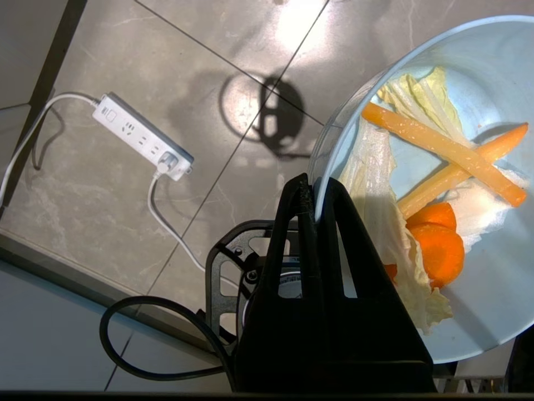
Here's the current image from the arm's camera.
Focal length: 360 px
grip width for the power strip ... 63 millimetres
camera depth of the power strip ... 714 millimetres
